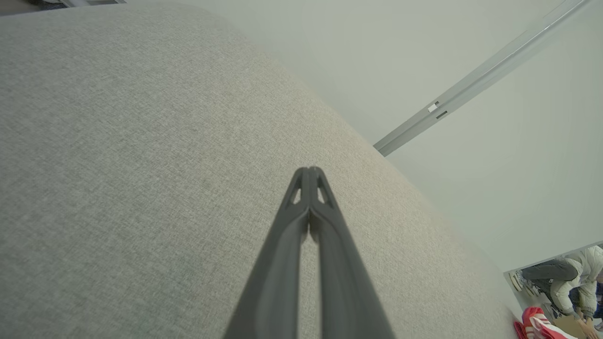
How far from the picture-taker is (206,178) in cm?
18.5

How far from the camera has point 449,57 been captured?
23.88 inches

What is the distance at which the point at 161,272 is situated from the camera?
136 mm

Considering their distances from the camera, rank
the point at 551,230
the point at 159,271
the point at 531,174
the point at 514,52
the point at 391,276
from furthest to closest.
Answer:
1. the point at 551,230
2. the point at 531,174
3. the point at 514,52
4. the point at 391,276
5. the point at 159,271

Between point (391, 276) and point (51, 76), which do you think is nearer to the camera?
point (51, 76)

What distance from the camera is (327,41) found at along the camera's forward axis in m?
0.65

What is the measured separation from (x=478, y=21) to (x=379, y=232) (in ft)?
1.97

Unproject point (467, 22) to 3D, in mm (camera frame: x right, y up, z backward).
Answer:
(408, 343, -550)

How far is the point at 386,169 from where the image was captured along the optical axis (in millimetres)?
439

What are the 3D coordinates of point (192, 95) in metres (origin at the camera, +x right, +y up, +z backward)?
(-0.111, 0.066, -0.228)

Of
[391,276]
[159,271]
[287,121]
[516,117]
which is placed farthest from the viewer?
[516,117]

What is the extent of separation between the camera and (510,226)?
91.9 centimetres

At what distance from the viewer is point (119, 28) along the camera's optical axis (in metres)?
0.23

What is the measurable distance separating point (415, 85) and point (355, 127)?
0.22m

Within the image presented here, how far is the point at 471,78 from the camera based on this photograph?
623 mm

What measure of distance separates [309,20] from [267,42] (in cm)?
13.8

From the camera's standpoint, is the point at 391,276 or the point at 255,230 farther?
the point at 391,276

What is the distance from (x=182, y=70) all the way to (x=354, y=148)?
10.94 inches

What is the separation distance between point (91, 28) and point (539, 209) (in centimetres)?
133.2

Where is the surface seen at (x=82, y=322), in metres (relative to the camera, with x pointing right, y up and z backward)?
(-0.112, -0.083, -0.107)

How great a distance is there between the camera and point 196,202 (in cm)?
17.0

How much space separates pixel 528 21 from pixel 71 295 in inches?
34.54

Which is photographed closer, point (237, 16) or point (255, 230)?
point (255, 230)
